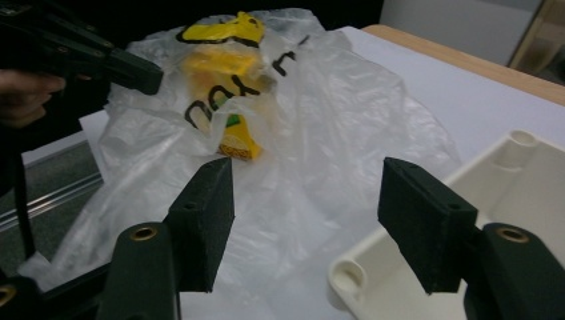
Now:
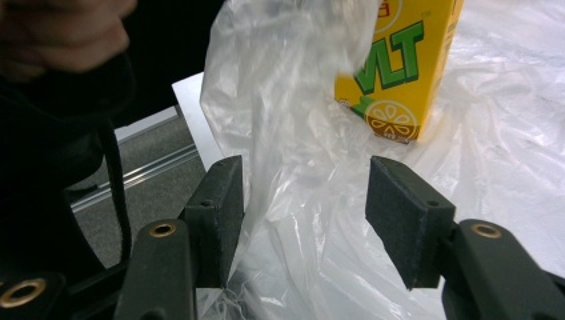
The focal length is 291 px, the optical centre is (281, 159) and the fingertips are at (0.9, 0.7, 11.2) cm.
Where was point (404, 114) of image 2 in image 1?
[240, 143]
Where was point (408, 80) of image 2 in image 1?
[236, 123]
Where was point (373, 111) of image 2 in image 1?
[223, 141]
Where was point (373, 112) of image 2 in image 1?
[224, 142]
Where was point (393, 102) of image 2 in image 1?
[233, 135]
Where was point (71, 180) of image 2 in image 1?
out of view
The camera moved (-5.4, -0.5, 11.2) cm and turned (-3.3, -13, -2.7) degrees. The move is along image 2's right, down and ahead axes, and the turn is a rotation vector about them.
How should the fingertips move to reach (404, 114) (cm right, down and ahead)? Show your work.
Same point in image 1: (240, 143)
Lens distortion: small
Without the rotation = (240, 143) rotated by (3.3, 13, 2.7) degrees = (308, 126)
Disparity in x = 308 - 404 = -96 px
Pixels from centre = 308 - 281 = 27 px
Depth = (focal length * move right - pixels from centre * move ahead) / disparity = (291 * (-5.4) - 27 * 11.2) / (-96) = (-1571.4 - 302.4) / (-96) = -1873.8 / (-96) = 19.5 cm
Right of the camera = (x - centre x) * depth / focal length = (404 - 281) * 19.5 / 291 = 8.2 cm
Down from the camera = (y - centre y) * depth / focal length = (114 - 159) * 19.5 / 291 = -3.0 cm
From the fingertips = (right, down, depth) - fingertips = (8.2, -3.0, 19.5) - (0.9, 0.7, 11.2) = (7.3, -3.7, 8.3) cm
Between the fingers? no
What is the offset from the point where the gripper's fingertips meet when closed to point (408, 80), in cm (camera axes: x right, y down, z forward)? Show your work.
Same point in image 1: (236, 123)
Lens distortion: small
Without the rotation = (236, 123) rotated by (3.3, 13, 2.7) degrees = (304, 106)
Disparity in x = 304 - 408 = -104 px
Pixels from centre = 304 - 281 = 23 px
Depth = (focal length * move right - pixels from centre * move ahead) / disparity = (291 * (-5.4) - 23 * 11.2) / (-104) = (-1571.4 - 257.6) / (-104) = -1829 / (-104) = 17.6 cm
Right of the camera = (x - centre x) * depth / focal length = (408 - 281) * 17.6 / 291 = 7.7 cm
Down from the camera = (y - centre y) * depth / focal length = (80 - 159) * 17.6 / 291 = -4.8 cm
From the fingertips = (right, down, depth) - fingertips = (7.7, -4.8, 17.6) - (0.9, 0.7, 11.2) = (6.8, -5.5, 6.4) cm
Between the fingers? no
